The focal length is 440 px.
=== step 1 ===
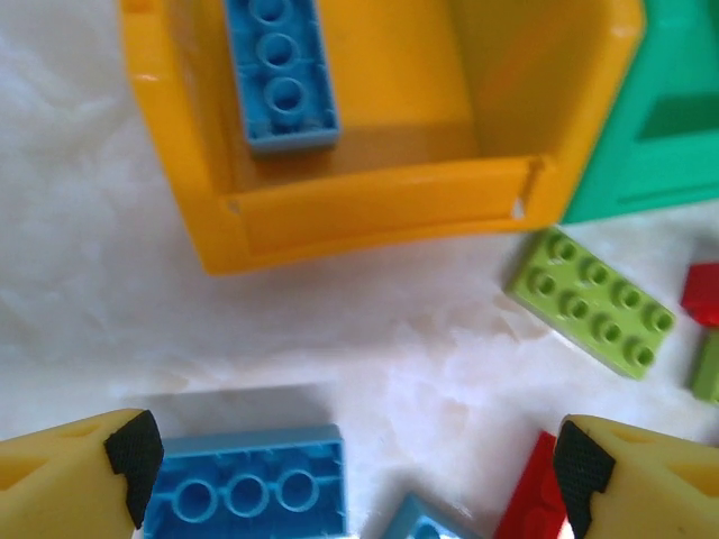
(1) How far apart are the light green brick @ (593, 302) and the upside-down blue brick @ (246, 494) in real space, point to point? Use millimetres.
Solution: 146
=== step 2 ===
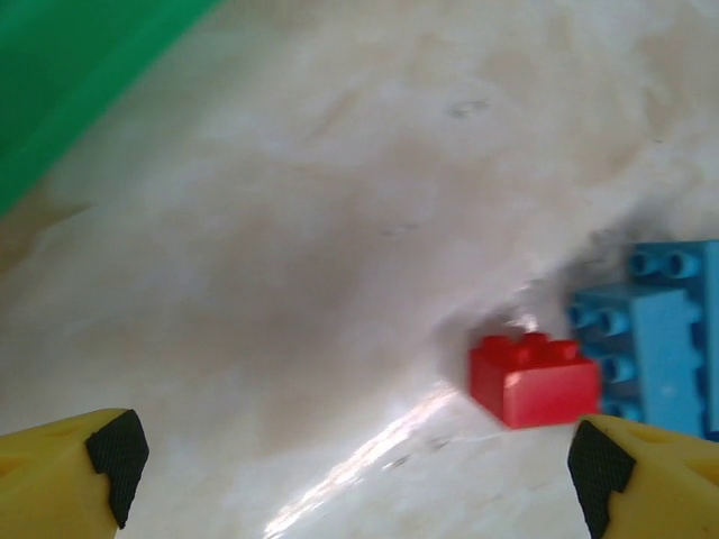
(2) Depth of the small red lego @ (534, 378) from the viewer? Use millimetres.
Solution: 137
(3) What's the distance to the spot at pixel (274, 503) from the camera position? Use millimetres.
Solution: 159
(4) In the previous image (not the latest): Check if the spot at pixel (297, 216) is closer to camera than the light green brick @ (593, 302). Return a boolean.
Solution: True
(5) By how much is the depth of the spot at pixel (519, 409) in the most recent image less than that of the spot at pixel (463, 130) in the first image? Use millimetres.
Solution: 42
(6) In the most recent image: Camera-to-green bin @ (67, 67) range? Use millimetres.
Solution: 109
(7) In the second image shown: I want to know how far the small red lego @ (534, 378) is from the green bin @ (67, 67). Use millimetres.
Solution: 155
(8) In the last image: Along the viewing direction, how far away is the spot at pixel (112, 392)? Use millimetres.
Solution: 150
